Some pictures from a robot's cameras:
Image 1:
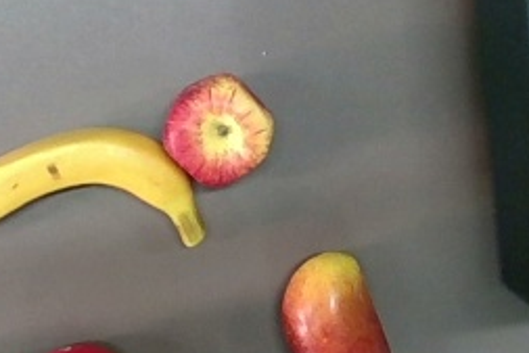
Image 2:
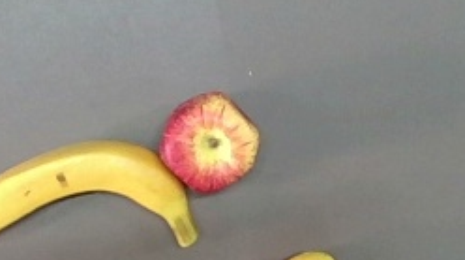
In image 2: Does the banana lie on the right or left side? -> left
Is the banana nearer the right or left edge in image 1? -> left
